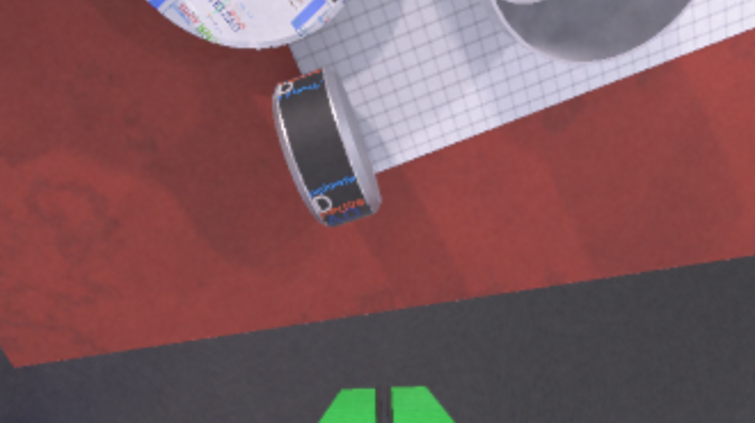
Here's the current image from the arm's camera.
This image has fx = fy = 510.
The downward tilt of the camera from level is 64 degrees.
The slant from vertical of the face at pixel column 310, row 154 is 71 degrees.
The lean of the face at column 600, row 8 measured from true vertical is 13 degrees.
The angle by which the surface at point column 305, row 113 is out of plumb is 43 degrees.
